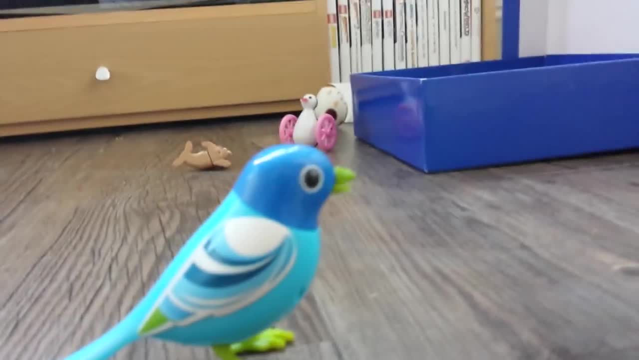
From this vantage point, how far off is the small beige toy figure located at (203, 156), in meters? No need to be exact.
0.82 m
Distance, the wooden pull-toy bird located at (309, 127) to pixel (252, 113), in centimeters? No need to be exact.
35 cm
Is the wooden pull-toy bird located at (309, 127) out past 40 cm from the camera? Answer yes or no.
yes
